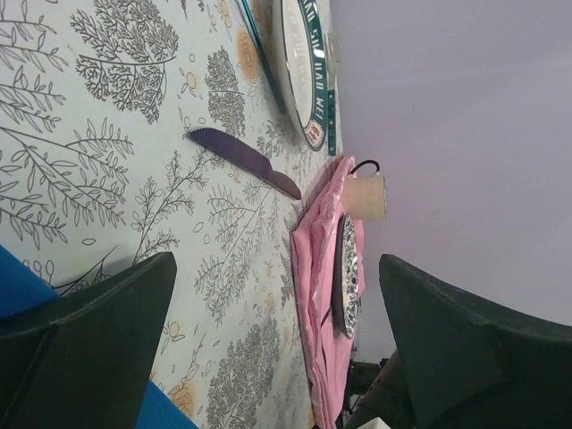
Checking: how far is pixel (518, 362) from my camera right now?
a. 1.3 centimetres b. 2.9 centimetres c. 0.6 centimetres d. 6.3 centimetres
d
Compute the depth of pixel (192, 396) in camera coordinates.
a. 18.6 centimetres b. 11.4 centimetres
a
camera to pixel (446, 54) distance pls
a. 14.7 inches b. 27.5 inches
b
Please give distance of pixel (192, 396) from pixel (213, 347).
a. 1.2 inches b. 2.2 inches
a
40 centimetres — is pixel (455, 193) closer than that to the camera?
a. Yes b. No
b
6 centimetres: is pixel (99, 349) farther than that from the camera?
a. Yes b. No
a
